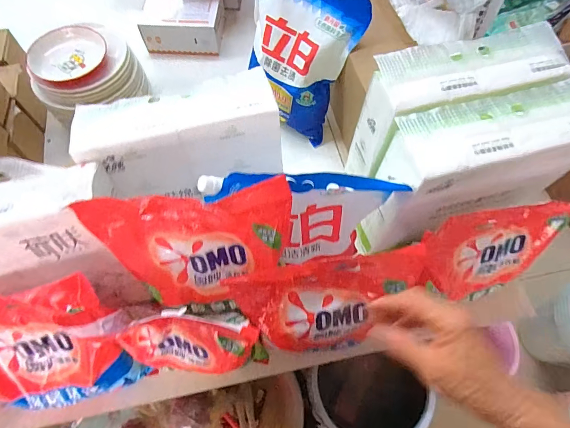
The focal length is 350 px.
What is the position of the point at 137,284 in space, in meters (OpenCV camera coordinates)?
(-0.268, 0.127, 0.622)

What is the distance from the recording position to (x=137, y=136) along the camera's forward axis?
0.496m

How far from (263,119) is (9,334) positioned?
0.511m

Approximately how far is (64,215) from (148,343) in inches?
9.43

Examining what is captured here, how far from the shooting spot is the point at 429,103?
0.535 metres

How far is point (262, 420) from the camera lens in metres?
1.041

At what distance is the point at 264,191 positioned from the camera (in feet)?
1.408

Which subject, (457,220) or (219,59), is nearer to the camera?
(457,220)

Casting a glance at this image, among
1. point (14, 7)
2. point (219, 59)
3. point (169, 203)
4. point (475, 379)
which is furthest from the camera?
point (14, 7)

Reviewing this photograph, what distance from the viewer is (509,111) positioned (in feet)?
1.699

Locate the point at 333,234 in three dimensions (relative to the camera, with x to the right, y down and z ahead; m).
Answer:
(0.088, 0.038, 0.637)

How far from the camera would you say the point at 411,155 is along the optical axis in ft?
1.635

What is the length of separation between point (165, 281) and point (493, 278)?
0.584 m

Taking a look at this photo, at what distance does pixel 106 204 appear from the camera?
438mm

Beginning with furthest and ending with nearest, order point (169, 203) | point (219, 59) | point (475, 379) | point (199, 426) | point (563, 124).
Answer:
point (219, 59) > point (199, 426) > point (563, 124) > point (169, 203) > point (475, 379)

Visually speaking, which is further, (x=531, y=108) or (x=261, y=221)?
(x=531, y=108)

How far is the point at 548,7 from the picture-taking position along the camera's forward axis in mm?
1438

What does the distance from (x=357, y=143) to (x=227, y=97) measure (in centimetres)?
29.7

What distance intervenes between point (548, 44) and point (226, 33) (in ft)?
2.856

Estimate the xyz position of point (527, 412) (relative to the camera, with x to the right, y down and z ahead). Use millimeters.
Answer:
(181, 148, 264)

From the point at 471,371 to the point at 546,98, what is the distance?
18.40 inches

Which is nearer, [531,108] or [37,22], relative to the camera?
[531,108]

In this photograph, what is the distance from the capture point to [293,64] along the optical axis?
2.661ft
